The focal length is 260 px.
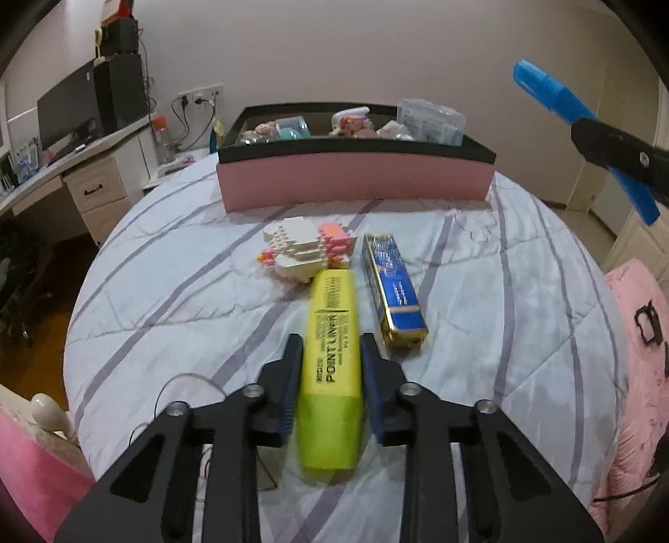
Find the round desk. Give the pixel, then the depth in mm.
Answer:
(523, 301), 144 mm

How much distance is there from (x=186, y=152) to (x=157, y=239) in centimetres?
127.5

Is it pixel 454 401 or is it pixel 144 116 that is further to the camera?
pixel 144 116

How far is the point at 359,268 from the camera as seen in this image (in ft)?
0.52

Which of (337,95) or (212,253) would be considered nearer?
(212,253)

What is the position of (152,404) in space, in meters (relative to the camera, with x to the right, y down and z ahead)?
(-0.083, 0.061, 0.089)

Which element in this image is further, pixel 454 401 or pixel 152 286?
pixel 152 286

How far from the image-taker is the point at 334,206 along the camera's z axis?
0.698ft

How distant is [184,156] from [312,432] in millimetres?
1364

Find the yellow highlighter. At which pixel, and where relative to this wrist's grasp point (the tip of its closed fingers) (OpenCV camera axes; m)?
[332,334], offset (0.002, -0.009, -0.020)

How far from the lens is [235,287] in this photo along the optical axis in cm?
14.4

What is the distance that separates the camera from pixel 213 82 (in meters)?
0.92

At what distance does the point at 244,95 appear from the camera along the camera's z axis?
3.329ft

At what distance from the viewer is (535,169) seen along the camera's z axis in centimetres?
162.4

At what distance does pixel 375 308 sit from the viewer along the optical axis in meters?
0.14

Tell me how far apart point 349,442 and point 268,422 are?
0.112ft

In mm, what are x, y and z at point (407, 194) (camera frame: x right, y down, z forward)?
(76, -77, 231)

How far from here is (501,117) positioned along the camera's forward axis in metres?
1.27

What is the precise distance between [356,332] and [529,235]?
0.22m
